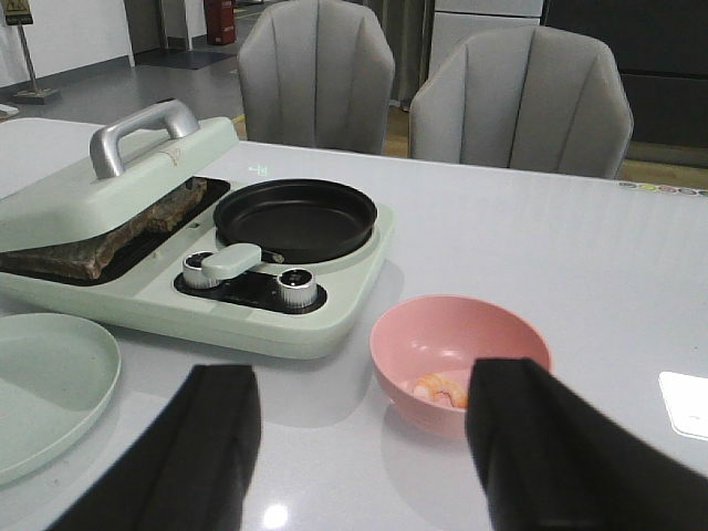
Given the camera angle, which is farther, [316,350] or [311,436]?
[316,350]

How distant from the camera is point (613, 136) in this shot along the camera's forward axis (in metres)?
1.12

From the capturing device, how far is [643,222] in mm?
725

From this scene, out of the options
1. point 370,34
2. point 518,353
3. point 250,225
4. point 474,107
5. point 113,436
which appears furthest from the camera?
point 370,34

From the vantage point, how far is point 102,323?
18.90 inches

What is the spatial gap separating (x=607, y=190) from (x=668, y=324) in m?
0.34

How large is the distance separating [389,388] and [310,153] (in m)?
0.62

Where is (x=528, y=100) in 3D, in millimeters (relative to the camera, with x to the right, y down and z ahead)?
(408, -352, 1264)

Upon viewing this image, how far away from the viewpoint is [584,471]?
0.250 ft

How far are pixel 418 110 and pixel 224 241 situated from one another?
0.83 metres

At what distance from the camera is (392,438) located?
1.313 ft

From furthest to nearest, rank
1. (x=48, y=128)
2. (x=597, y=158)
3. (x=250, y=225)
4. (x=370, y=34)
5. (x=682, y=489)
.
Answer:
1. (x=370, y=34)
2. (x=597, y=158)
3. (x=48, y=128)
4. (x=250, y=225)
5. (x=682, y=489)

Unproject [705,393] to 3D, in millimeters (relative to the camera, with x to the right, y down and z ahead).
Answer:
(290, 115, 450)

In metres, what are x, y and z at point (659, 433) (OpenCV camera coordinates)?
(0.231, 0.135, 0.412)

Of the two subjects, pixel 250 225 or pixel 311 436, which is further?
pixel 250 225

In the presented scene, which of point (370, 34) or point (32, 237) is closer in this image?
point (32, 237)

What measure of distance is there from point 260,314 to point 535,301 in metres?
0.29

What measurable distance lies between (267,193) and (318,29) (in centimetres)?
129.8

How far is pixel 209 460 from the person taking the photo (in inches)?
3.14

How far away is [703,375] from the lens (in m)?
0.47

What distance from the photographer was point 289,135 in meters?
1.81

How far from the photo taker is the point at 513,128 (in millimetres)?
1294
